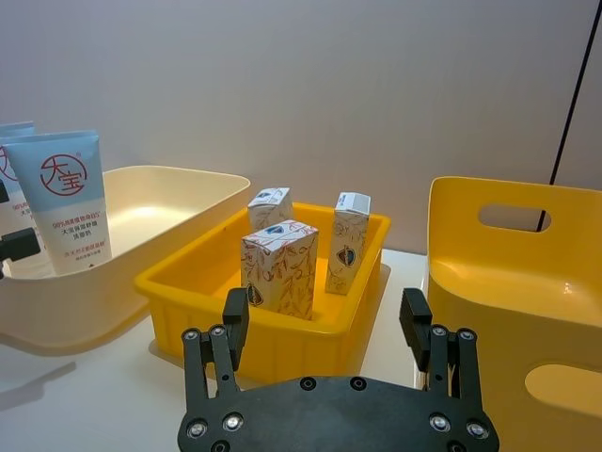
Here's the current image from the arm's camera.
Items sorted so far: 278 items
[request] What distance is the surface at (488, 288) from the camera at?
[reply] 0.442 m, roughly.
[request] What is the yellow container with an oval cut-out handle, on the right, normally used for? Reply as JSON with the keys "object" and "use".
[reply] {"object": "yellow container with a cut-out handle", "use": "storing and carrying items"}
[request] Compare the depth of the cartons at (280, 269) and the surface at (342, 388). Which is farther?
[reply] The cartons at (280, 269) is the more distant one.
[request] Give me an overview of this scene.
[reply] A black two-jaw gripper reaches over a white surface towards several open containers set in front of a plain pale wall. Small patterned boxes stand in the middle container, and light blue and white tubes are in the one on the left. The container on the right is taller, with a cut-out handle near its top.
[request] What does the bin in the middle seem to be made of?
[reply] Plastic
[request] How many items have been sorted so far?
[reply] 278 items
